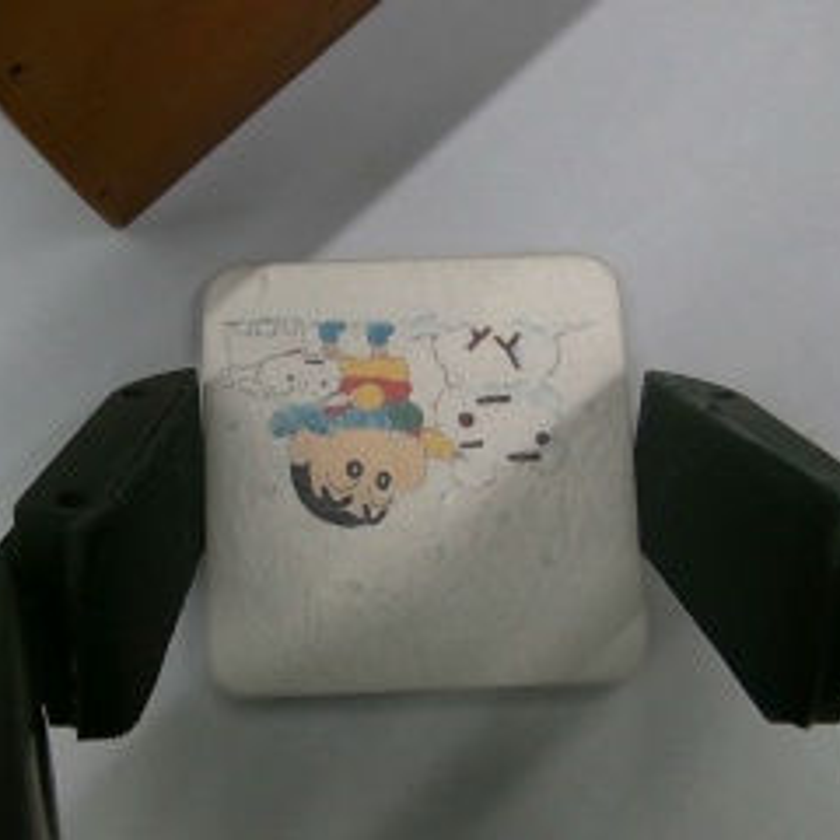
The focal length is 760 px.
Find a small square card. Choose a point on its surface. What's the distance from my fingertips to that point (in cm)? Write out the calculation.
Where the fingertips would meet: pixel (439, 434), depth ≈ 11.2 cm
Small square card: pixel (425, 533), depth ≈ 9.2 cm
Ahead = object depth - fingertip depth = 9.2 - 11.2 = -2.0 cm
Right of the fingertips ≈ -0.3 cm
Down from the fingertips ≈ 1.2 cm
Total distance = √(ahead² + right² + down²) = √((-2.0)² + (-0.3)² + 1.2²) = 2.4 cm
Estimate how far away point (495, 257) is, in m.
0.111
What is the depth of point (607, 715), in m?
0.106
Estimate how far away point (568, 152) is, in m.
0.113
